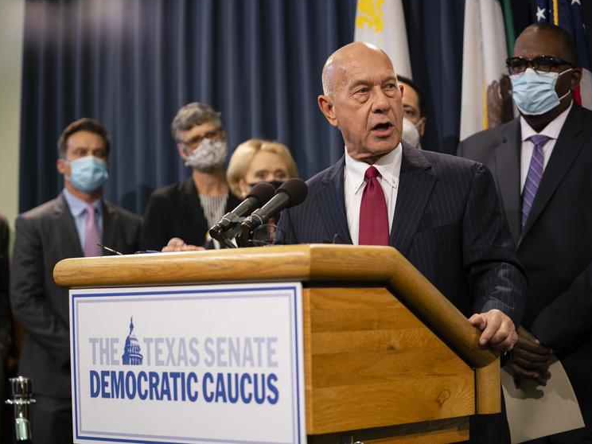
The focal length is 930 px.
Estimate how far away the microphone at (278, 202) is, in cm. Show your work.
Opposite edges: (241, 225), (307, 186)
Physical span across the line of sight ≈ 16.8 cm
Span in the image = √((307 − 241)² + (225 − 186)²) = 77 px
Distance = focal length × physical span / span in the image = 930 × 16.8 / 77 = 202.9 cm
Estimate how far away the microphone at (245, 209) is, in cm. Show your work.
Opposite edges: (271, 182), (219, 243)
Physical span across the line of sight ≈ 17.1 cm
Span in the image = √((271 − 219)² + (243 − 182)²) = 80 px
Distance = focal length × physical span / span in the image = 930 × 17.1 / 80 = 198.8 cm
